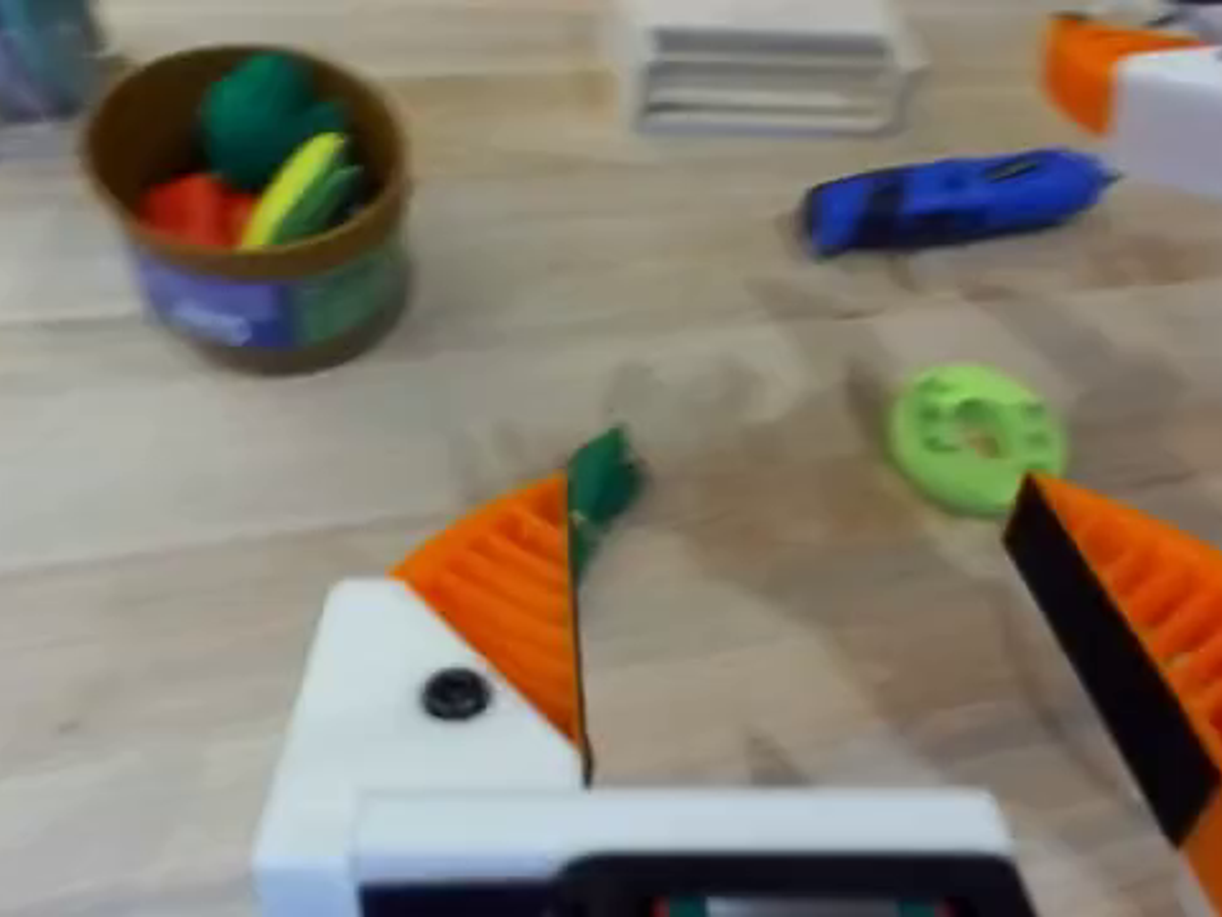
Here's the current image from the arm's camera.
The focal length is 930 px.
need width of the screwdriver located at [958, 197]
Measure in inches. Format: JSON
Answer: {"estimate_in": 2.0}
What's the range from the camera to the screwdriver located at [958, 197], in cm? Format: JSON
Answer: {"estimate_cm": 55.0}
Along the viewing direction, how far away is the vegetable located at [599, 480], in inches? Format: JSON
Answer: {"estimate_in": 16.9}
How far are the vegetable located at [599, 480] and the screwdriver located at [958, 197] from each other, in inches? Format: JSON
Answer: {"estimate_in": 11.7}
